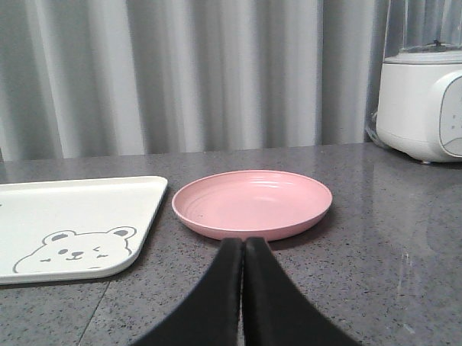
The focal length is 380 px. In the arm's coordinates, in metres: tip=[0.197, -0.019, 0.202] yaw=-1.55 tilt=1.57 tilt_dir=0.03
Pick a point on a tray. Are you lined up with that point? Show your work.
Tray: pixel (66, 229)
Spot straight below the gripper: below the image
Error right in the image ≈ -0.221 m
Error up in the image ≈ 0.306 m
Image right, in the arm's axes = (cos(yaw), sin(yaw)) = (cos(-1.55), sin(-1.55)) = (0.021, -1.000)
Image up, in the arm's axes = (-sin(yaw), cos(yaw)) = (1.000, 0.021)
Move = error right × image right + error up × image up = -0.221 × (0.021, -1.000) + 0.306 × (1.000, 0.021) = (0.301, 0.227) m
New position = tip + move = (0.197, -0.019) + (0.301, 0.227) = (0.498, 0.208) m
Length of the move = √(0.301² + 0.227²) = 0.377 m
Lined up (within 0.02 m)? 0.377 ≥ 0.02, so no
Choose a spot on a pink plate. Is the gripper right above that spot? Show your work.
Pink plate: pixel (272, 205)
Spot straight below the gripper: below the image
Error right in the image ≈ 0.031 m
Error up in the image ≈ 0.346 m
Image right, in the arm's axes = (cos(yaw), sin(yaw)) = (cos(-1.55), sin(-1.55)) = (0.021, -1.000)
Image up, in the arm's axes = (-sin(yaw), cos(yaw)) = (1.000, 0.021)
Move = error right × image right + error up × image up = 0.031 × (0.021, -1.000) + 0.346 × (1.000, 0.021) = (0.347, -0.024) m
New position = tip + move = (0.197, -0.019) + (0.347, -0.024) = (0.544, -0.043) m
Length of the move = √(0.347² + (-0.024)²) = 0.348 m
Lined up (within 0.02 m)? 0.348 ≥ 0.02, so no
